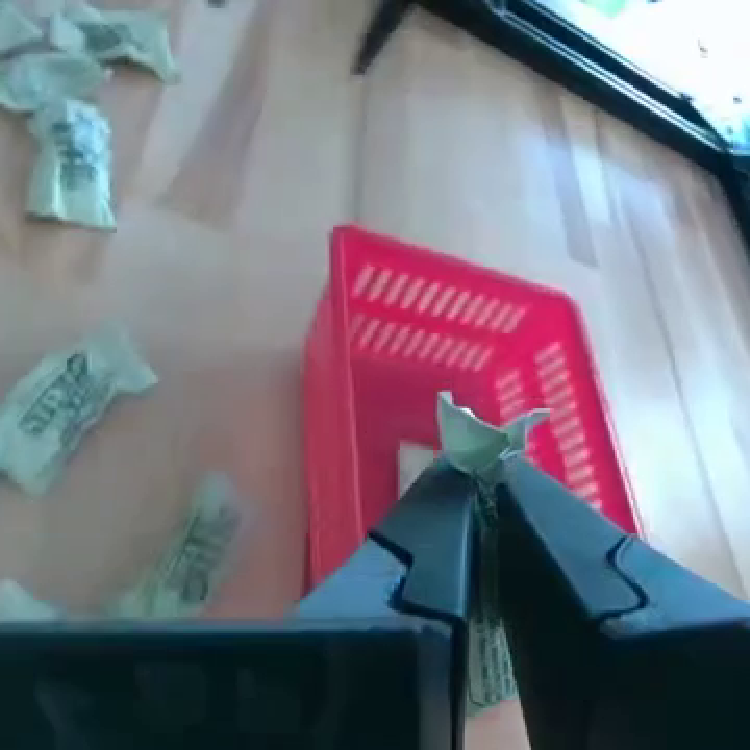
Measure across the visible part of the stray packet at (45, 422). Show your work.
Actual size ≈ 5.8 cm
Endpoints: (0, 467), (129, 340)
Apparent size = √((129 - 0)² + (467 - 340)²) = 181 px
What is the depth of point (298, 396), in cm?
25.8
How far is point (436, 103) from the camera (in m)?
0.420
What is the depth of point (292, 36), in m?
0.379
